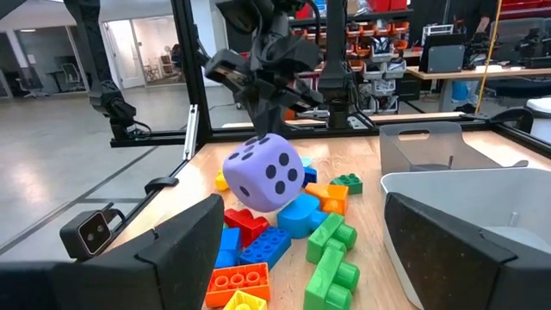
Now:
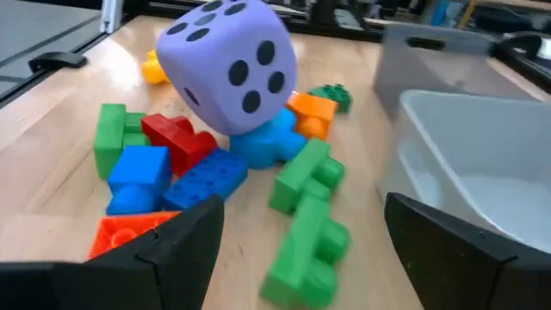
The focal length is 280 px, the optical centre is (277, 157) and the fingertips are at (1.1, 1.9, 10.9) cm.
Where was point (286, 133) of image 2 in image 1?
[314, 212]
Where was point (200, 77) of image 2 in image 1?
[250, 178]
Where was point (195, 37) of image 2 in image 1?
[246, 157]
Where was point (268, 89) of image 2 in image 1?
[288, 179]
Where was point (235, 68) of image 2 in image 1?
[268, 169]
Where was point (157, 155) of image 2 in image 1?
[233, 232]
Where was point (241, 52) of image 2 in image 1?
[270, 160]
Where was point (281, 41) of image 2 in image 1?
[291, 152]
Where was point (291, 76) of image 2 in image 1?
[300, 170]
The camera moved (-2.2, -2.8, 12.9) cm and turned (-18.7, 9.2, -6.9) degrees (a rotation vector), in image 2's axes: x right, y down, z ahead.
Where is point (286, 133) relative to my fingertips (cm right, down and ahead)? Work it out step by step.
Match in image 1: (314, 212)
Lens distortion: small
Corrected for the turn = (314, 212) rotated by (18.7, -9.2, 6.9) degrees = (267, 121)
Parallax in x = 267 − 286 = -19 px
Pixels from centre = 267 − 277 = -10 px
Depth = (focal length × move right − pixels from centre × move ahead) / parallax = (280 × (-2.2) − (-10) × 12.9) / (-19) = (-616 − (-129)) / (-19) = -487 / (-19) = 25.6 cm
Right of the camera = (x − centre x) × depth / focal length = (286 − 277) × 25.6 / 280 = 0.8 cm
Down from the camera = (y − centre y) × depth / focal length = (133 − 157) × 25.6 / 280 = -2.2 cm
Offset = (right, down, depth) − fingertips = (0.8, -2.2, 25.6) − (1.1, 1.9, 10.9) = (-0.3, -4.1, 14.7) cm
Between the fingers? no
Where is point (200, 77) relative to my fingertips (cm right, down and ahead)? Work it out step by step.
Match in image 1: (250, 178)
Lens distortion: small
Corrected for the turn = (250, 178) rotated by (18.7, -9.2, 6.9) degrees = (205, 78)
Parallax in x = 205 − 200 = 5 px, too small to triangulate
Depth by eye ≈ 17.4 cm
Right of the camera = (x − centre x) × depth / focal length = (200 − 277) × 17.4 / 280 = -4.8 cm
Down from the camera = (y − centre y) × depth / focal length = (77 − 157) × 17.4 / 280 = -5.0 cm
Offset = (right, down, depth) − fingertips = (-4.8, -5.0, 17.4) − (1.1, 1.9, 10.9) = (-5.9, -6.9, 6.5) cm
Between the fingers? no
